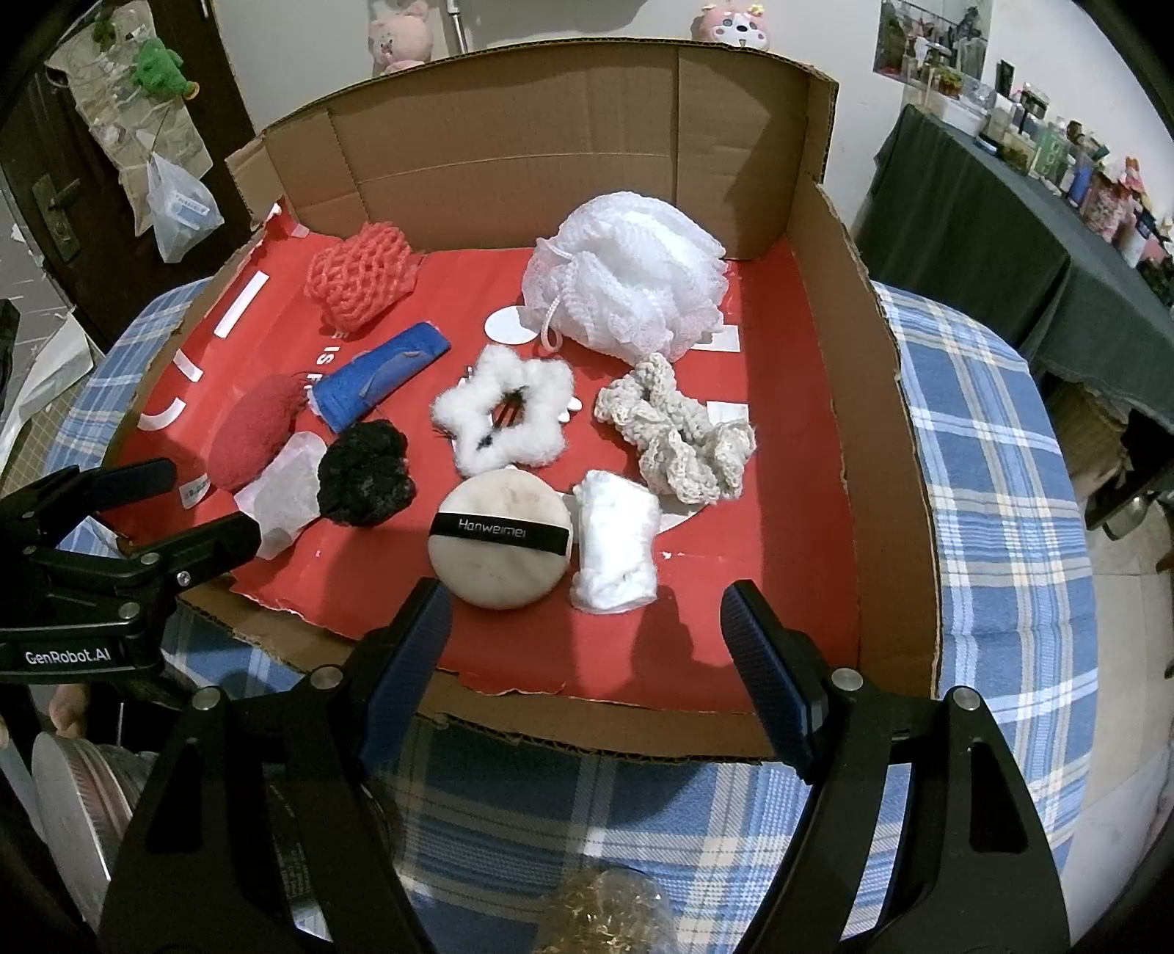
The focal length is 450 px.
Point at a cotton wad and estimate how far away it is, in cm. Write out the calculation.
Location: (612, 544)
Opposite edges: (577, 541), (653, 543)
Apparent size = √((653 - 577)² + (543 - 541)²) = 76 px
True size ≈ 2.6 cm
Depth = focal length · true size / apparent size = 450 · 2.6 / 76 = 15.4 cm
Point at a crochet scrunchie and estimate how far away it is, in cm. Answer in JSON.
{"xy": [673, 434], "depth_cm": 15.6}
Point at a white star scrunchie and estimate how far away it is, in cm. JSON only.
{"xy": [506, 417], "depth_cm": 19.4}
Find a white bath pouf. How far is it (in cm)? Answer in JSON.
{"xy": [630, 279], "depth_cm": 17.4}
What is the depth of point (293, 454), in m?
0.190
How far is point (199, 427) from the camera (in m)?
0.197
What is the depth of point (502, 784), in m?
0.128
